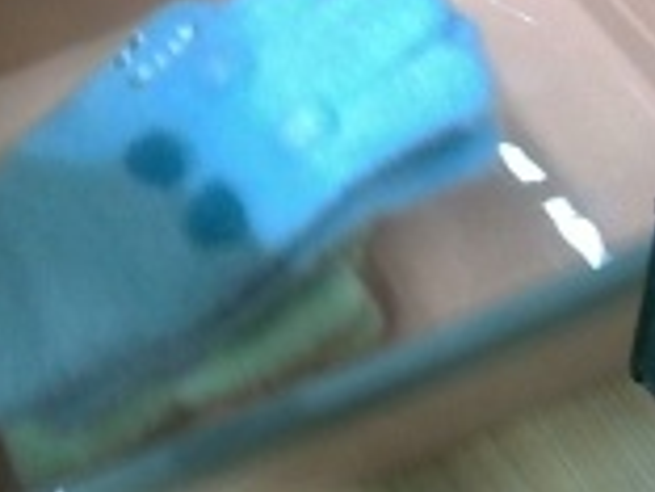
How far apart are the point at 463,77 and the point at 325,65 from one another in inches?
1.14

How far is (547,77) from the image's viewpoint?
0.279 m

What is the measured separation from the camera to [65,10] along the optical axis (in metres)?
0.291

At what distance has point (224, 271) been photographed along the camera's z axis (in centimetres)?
18.1

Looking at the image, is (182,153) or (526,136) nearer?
(182,153)

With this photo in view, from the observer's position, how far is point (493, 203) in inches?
10.26

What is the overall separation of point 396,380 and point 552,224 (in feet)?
0.387

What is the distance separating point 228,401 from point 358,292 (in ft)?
0.132

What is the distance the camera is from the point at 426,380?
0.155 m

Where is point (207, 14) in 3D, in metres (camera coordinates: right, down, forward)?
(-0.028, -0.054, 0.208)

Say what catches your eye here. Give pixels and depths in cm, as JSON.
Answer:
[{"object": "folded cloth", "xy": [241, 195], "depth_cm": 18.7}]

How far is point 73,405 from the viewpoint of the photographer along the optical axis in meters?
0.174

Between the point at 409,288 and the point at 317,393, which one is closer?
the point at 317,393

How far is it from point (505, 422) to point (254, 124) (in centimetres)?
9.9

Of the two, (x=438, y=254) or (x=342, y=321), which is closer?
(x=342, y=321)

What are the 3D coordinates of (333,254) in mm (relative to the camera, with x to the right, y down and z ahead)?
(1, 2, 208)

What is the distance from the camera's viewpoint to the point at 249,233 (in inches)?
7.24

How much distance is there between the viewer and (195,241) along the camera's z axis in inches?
7.24
